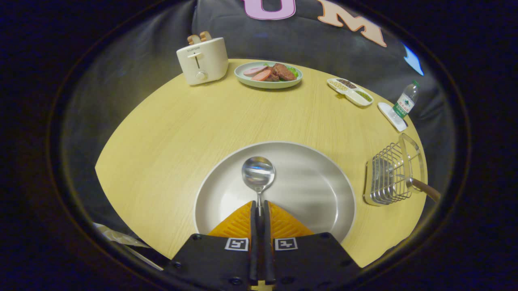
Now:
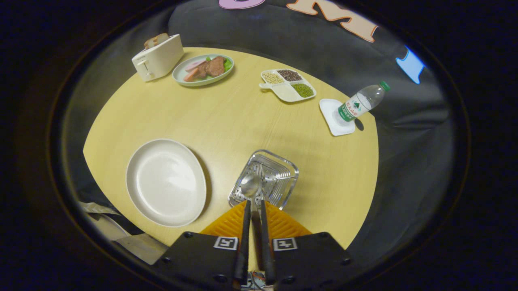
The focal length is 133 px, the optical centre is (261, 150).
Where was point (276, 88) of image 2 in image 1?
[349, 94]
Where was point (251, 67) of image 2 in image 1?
[312, 76]
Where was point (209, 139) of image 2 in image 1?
[322, 141]
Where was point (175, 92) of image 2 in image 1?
[247, 95]
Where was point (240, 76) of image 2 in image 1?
[310, 83]
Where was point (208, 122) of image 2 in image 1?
[311, 124]
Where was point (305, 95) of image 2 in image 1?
[368, 99]
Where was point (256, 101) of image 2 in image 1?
[340, 105]
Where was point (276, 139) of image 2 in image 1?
[372, 138]
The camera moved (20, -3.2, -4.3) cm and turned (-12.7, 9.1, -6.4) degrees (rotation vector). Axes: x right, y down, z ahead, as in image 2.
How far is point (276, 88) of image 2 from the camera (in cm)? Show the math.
In image 1: (349, 94)
Lens distortion: too large to triangulate
Estimated depth ≈ 34.3 cm
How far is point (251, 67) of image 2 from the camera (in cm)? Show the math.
In image 1: (312, 76)
Lens distortion: too large to triangulate
Estimated depth ≈ 37.9 cm
